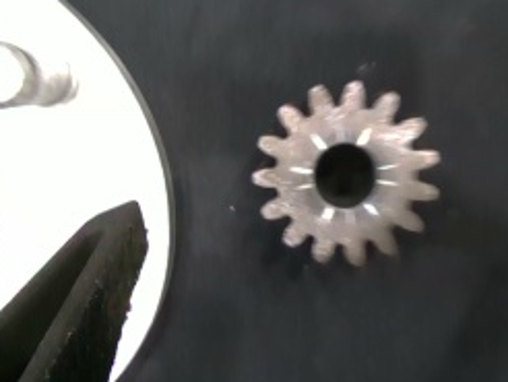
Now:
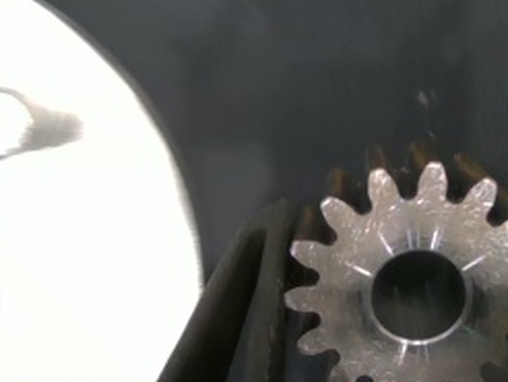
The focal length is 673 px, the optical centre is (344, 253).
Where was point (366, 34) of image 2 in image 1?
[317, 13]
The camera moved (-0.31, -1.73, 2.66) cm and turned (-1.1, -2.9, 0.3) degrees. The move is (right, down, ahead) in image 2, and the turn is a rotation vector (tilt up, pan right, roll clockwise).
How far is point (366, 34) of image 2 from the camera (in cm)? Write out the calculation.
Match in image 1: (317, 13)
Lens distortion: small
With the camera's turn undone = (317, 13) rotated by (1.1, 2.9, -0.3) degrees = (350, -1)
Disparity in y = -1 - 34 = -35 px
Pixels from centre = -1 - 253 = -254 px
Depth = (focal length · move down - pixels from centre · move ahead) / disparity = (673 · (-1.73) - (-254) · 2.66) / (-35) = (-1164.29 - (-675.64)) / (-35) = -488.65 / (-35) = 14.0 cm
